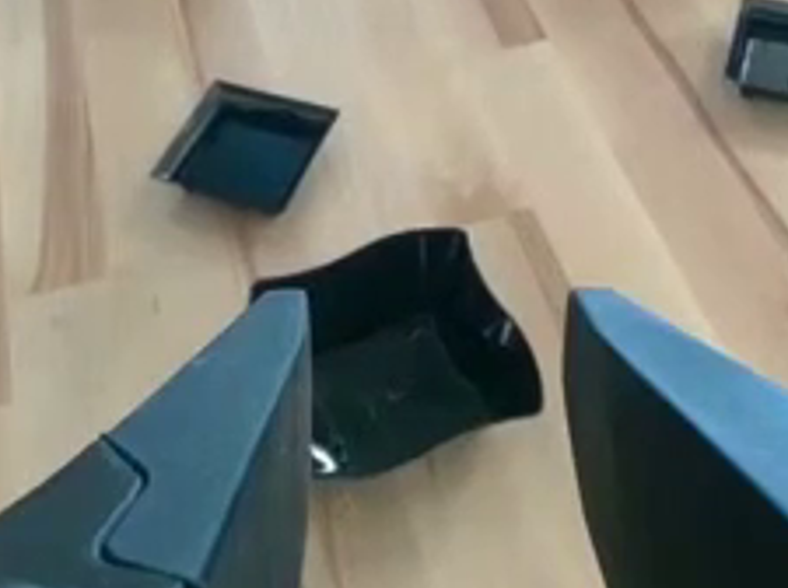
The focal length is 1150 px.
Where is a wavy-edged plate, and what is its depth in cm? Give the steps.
Location: (415, 358)
Opposite edges: (367, 246), (435, 445)
Apparent span = sqrt((435 - 367)**2 + (445 - 246)**2) = 210 px
True span ~ 7.6 cm
Distance = focal length * true span / apparent span = 1150 * 7.6 / 210 = 41.6 cm
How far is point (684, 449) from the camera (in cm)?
7.7
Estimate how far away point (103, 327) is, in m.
0.451
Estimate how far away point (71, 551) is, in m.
0.060
